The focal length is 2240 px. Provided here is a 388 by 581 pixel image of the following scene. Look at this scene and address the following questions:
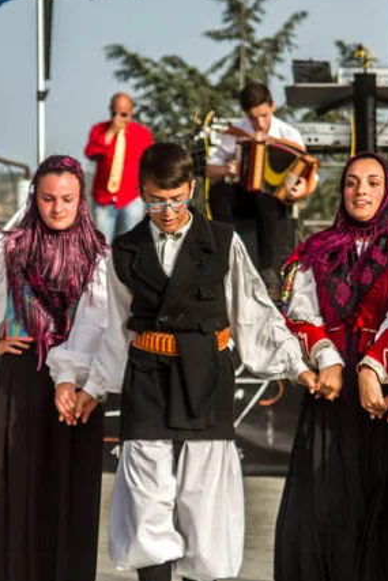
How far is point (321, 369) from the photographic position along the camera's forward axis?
733 centimetres

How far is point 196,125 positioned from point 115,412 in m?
2.55

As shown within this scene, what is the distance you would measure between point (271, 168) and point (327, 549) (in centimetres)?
682

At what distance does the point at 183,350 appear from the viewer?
6912 millimetres

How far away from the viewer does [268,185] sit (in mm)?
14073

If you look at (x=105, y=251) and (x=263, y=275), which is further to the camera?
(x=263, y=275)

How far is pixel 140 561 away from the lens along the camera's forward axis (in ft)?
22.6

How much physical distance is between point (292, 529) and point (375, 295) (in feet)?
2.72

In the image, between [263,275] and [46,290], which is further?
[263,275]

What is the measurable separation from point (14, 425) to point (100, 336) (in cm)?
47

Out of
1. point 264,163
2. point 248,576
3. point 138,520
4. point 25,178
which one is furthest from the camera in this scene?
point 25,178

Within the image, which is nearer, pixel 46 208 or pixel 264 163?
pixel 46 208

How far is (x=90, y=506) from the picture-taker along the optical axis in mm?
7497

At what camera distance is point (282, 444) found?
1330 cm

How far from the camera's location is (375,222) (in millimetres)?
7468

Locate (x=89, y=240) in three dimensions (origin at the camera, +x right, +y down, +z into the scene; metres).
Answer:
(-0.36, -0.17, 7.75)

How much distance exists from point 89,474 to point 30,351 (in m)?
0.49

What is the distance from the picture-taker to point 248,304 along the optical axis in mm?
7185

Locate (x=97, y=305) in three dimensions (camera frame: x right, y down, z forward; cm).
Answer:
(-33, 5, 754)

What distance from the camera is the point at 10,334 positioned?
305 inches

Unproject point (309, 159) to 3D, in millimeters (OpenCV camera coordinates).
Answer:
(712, -804, 13809)

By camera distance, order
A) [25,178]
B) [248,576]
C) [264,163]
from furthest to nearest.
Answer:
1. [25,178]
2. [264,163]
3. [248,576]

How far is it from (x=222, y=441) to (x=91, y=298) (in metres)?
0.81
